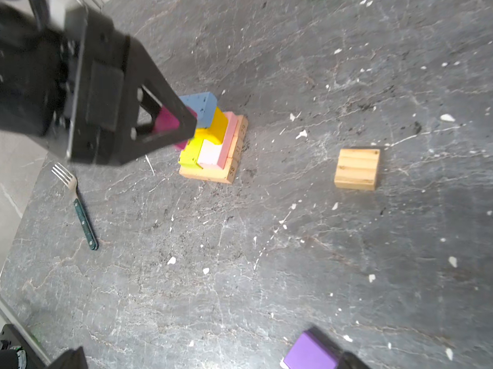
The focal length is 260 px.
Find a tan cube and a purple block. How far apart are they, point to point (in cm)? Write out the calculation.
Tan cube: pixel (355, 169), depth ~ 21.9 cm
Purple block: pixel (308, 360), depth ~ 20.1 cm
Difference in the image plane ~ 14.6 cm
Depth difference = 21.9 - 20.1 = 1.8 cm
Total distance = sqrt(difference in the image plane**2 + depth difference**2) = sqrt(14.6**2 + 1.8**2) = 14.7 cm
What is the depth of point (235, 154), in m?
0.30
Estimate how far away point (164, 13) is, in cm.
49.4
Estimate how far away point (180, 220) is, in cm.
33.1
